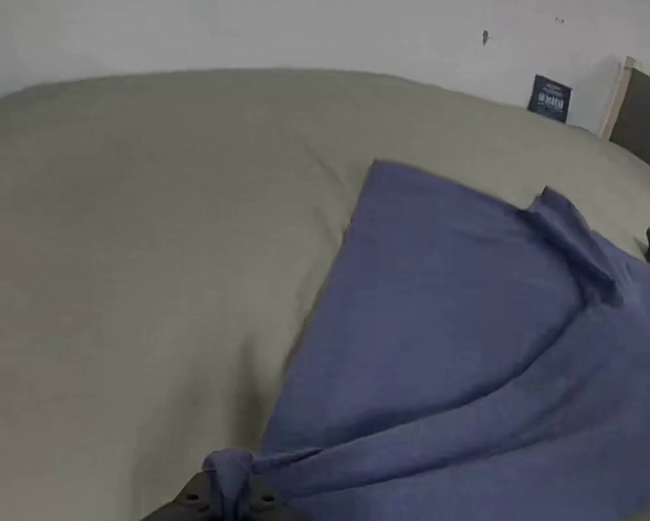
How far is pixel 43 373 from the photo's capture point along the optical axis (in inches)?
7.16

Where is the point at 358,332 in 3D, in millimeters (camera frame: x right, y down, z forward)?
(23, 47, 248)

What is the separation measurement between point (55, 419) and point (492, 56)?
131.9 centimetres

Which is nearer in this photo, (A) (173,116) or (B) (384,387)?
(B) (384,387)

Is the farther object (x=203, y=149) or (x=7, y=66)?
(x=7, y=66)

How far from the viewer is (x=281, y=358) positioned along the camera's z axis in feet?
0.740

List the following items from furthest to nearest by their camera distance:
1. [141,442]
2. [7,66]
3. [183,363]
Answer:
1. [7,66]
2. [183,363]
3. [141,442]

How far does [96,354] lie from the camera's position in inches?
7.92

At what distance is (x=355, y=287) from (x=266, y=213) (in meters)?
0.115

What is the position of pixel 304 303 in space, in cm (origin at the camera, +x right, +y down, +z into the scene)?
(-1.4, 3.0, 26.3)

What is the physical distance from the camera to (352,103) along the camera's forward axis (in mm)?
672

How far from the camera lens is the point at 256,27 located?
89.0cm

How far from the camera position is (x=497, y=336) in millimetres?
268

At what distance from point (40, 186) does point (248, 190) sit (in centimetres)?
25.6

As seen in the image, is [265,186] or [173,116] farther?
[173,116]

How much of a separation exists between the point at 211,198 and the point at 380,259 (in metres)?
0.171

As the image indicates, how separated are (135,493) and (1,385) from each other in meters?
0.126

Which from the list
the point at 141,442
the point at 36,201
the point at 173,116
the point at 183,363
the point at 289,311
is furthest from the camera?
the point at 173,116

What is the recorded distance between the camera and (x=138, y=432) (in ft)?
0.559

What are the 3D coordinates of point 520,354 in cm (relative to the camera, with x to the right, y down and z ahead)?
(15.1, 6.3, 25.7)

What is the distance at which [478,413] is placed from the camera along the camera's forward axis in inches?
8.06

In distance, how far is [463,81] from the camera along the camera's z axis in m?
1.055

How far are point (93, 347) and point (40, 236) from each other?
0.163m
